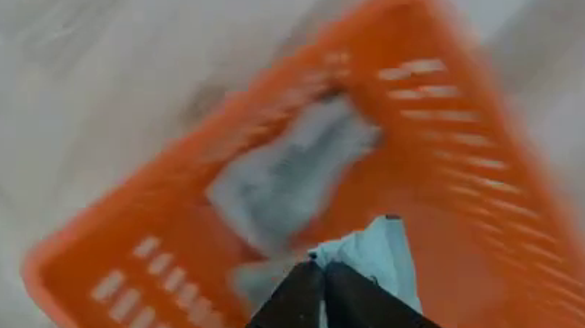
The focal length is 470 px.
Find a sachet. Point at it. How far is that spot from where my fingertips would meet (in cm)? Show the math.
Where the fingertips would meet: at (318, 277), depth ≈ 11.0 cm
Sachet: at (292, 183), depth ≈ 15.5 cm
Ahead = object depth - fingertip depth = 15.5 - 11.0 = 4.5 cm
Right of the fingertips ≈ -0.4 cm
Down from the fingertips ≈ -2.3 cm
Total distance = √(ahead² + right² + down²) = √(4.5² + (-0.4)² + (-2.3)²) = 5.1 cm
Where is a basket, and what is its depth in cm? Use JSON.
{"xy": [169, 285], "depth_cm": 15.4}
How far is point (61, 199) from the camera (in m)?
0.163
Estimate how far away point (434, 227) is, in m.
0.158
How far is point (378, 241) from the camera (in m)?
0.116
